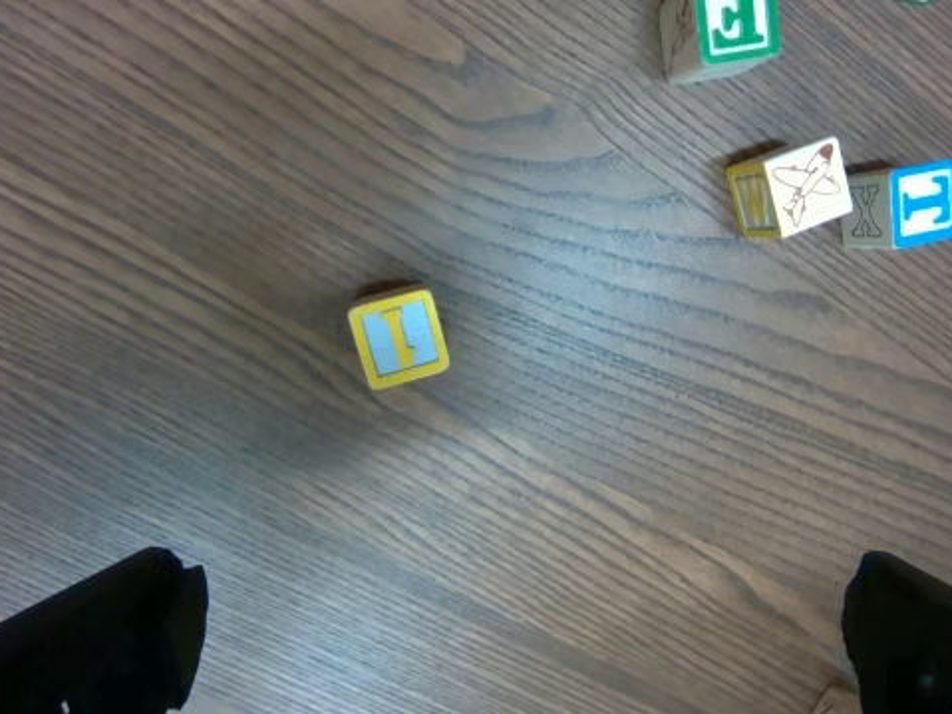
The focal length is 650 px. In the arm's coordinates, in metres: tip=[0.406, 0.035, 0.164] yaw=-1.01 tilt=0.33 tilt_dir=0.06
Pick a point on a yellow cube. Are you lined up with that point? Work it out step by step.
Yellow cube: at (398, 337)
Where the gripper would land: (431, 374)
Gap right in the picture ~ -0.012 m
Gap up in the picture ~ 0.020 m
Picture right, in the arm's axes = (cos(yaw), sin(yaw)) = (cos(-1.01), sin(-1.01)) = (0.532, -0.847)
Picture up, in the arm's axes = (-sin(yaw), cos(yaw)) = (0.847, 0.532)
Move = gap right * picture right + gap up * picture up = -0.012 * (0.532, -0.847) + 0.020 * (0.847, 0.532) = (0.011, 0.021) m
Target = tip + move = (0.406, 0.035) + (0.011, 0.021) = (0.417, 0.056) m
Distance to move = sqrt(0.011**2 + 0.021**2) = 0.024 m
Lined up (within 0.02 m)? 0.024 >= 0.02, so no
